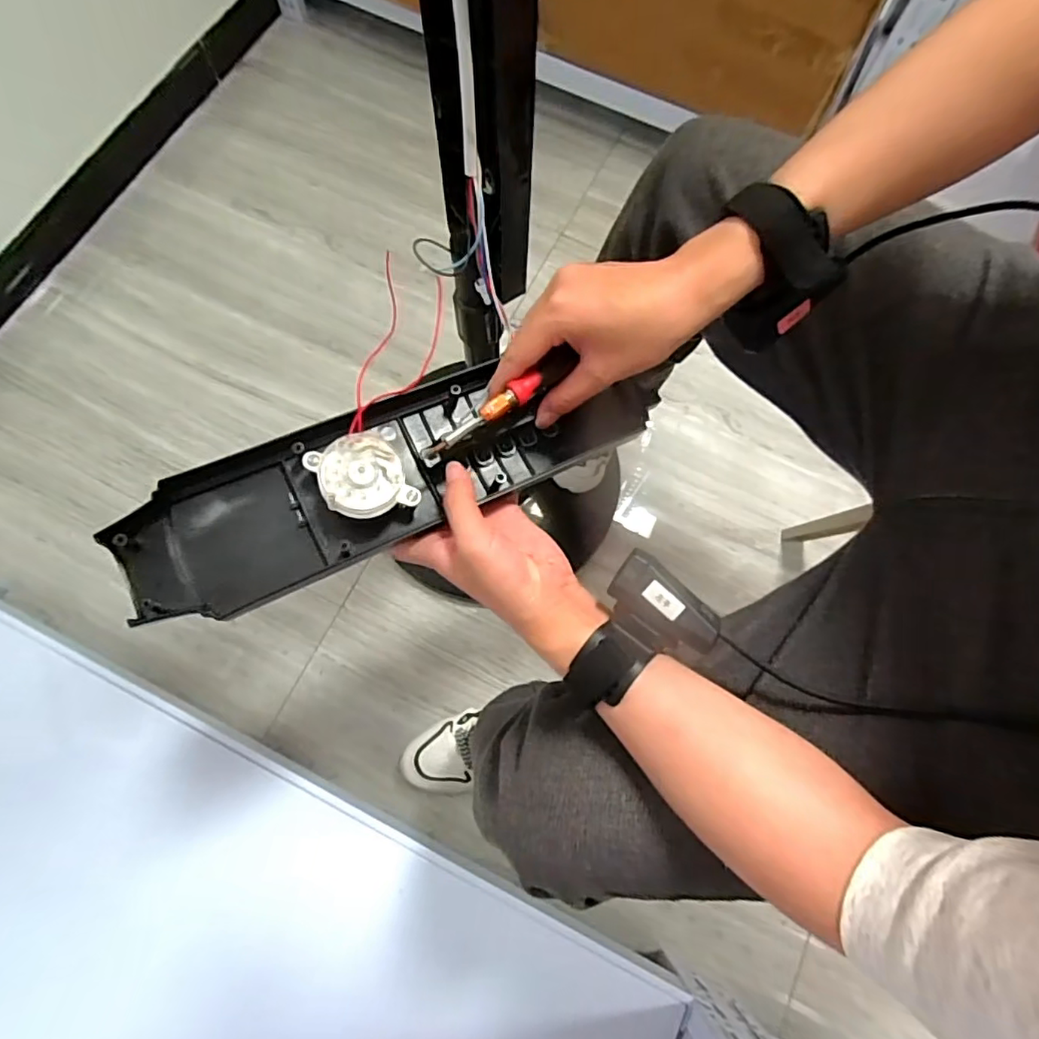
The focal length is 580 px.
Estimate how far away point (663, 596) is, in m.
0.341
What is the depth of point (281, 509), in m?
0.356
